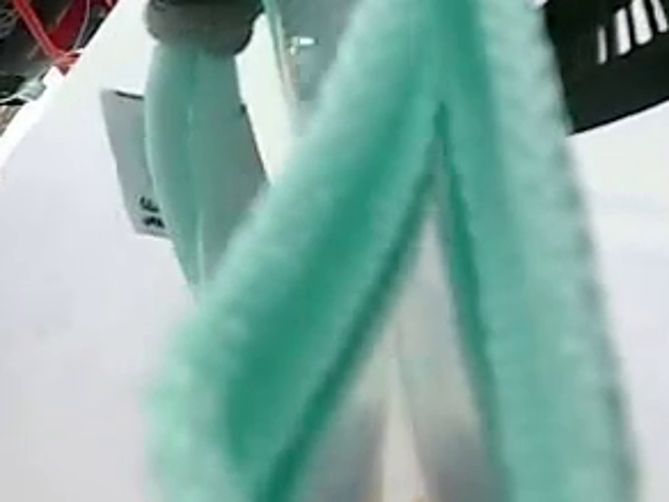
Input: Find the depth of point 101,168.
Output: I'd say 678 mm.
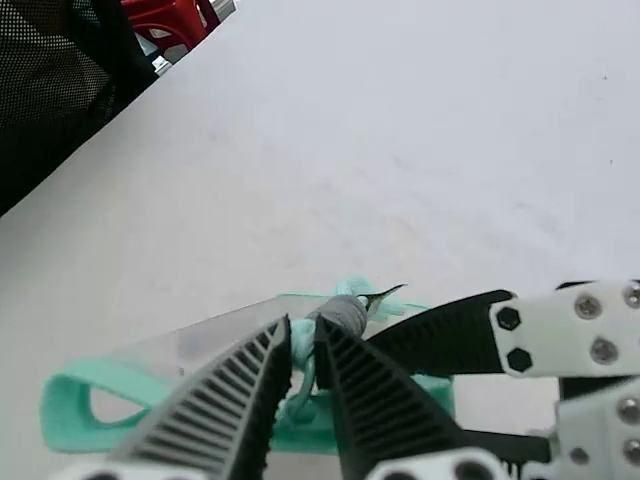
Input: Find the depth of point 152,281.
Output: I'd say 379 mm.
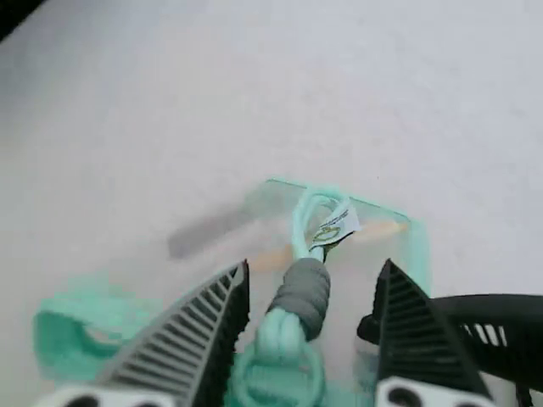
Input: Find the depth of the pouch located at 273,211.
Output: I'd say 327 mm.
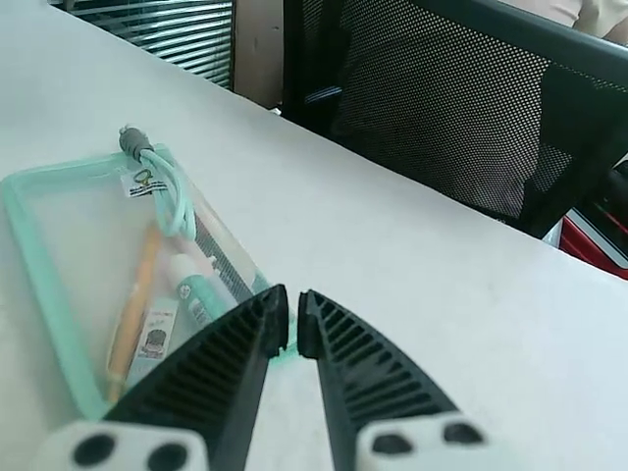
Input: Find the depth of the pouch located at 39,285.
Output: I'd say 272 mm.
